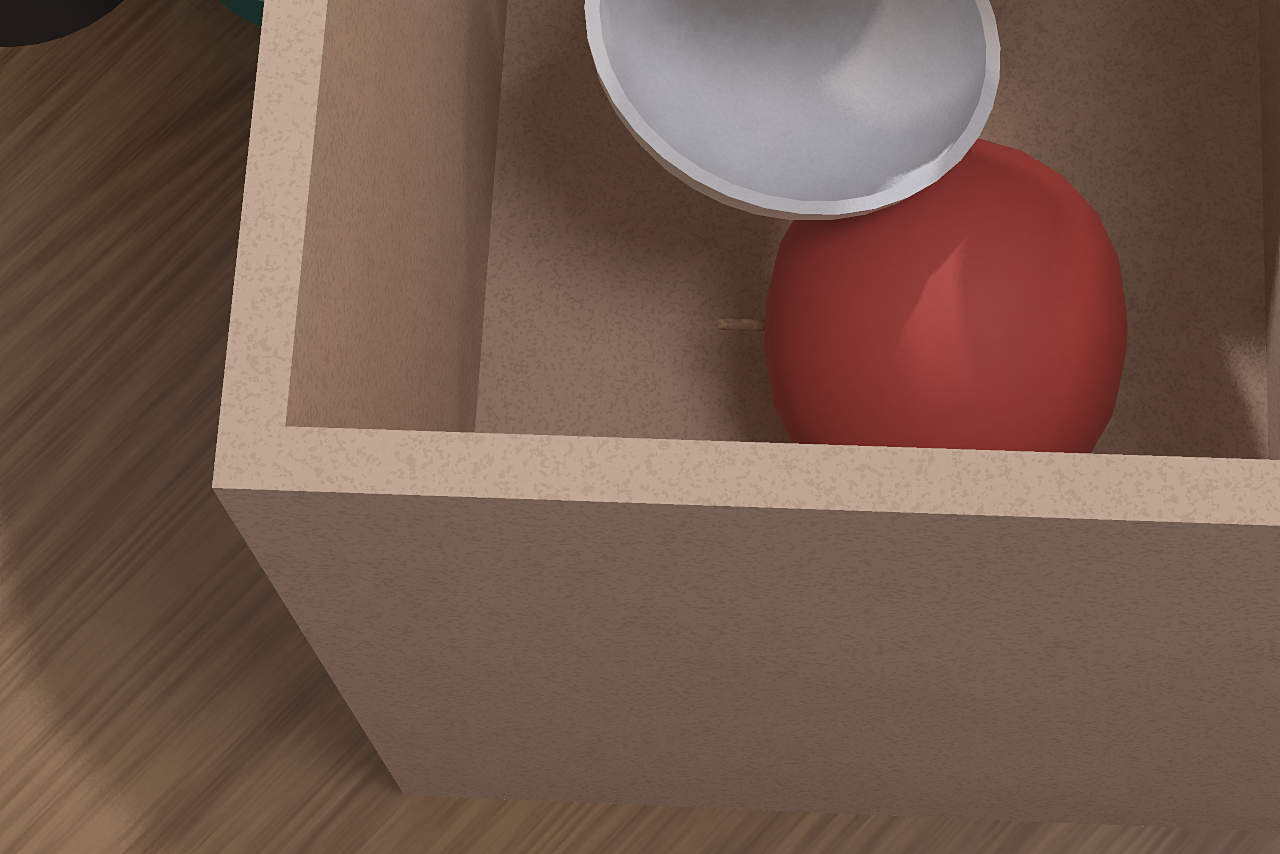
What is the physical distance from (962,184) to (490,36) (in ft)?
0.433

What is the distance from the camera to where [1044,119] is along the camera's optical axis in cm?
66.1

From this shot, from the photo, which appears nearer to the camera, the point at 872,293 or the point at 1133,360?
the point at 872,293

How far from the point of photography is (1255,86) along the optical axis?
0.661 metres

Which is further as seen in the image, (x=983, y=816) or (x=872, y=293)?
(x=983, y=816)

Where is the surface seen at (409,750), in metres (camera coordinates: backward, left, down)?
(-0.574, 0.047, 0.066)

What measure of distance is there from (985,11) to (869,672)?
157 millimetres

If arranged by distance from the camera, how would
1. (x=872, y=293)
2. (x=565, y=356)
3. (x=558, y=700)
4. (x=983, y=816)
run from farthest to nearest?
(x=565, y=356) → (x=983, y=816) → (x=872, y=293) → (x=558, y=700)

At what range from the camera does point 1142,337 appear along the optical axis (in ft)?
2.106

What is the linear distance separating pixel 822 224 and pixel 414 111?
0.312ft

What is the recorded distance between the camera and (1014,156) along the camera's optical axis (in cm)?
58.5

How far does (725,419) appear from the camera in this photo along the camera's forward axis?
2.100 feet

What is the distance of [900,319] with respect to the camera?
0.561 m

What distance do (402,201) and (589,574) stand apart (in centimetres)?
10.7

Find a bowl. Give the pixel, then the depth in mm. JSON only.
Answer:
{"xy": [800, 95], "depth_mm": 586}

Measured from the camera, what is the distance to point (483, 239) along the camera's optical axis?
64.6 cm

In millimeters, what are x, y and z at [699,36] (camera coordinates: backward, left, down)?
(-587, -13, -82)

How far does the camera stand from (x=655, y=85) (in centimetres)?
57.9
